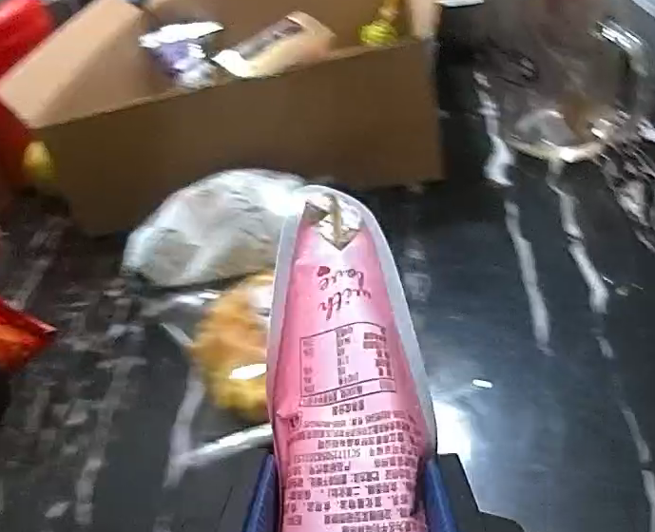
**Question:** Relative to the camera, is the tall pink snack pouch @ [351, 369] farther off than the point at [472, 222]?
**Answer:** no

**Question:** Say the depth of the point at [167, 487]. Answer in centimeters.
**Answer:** 22 centimeters

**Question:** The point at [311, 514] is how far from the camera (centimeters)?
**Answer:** 11 centimeters

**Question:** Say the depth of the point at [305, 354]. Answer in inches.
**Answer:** 5 inches

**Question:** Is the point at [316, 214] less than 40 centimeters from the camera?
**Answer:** yes

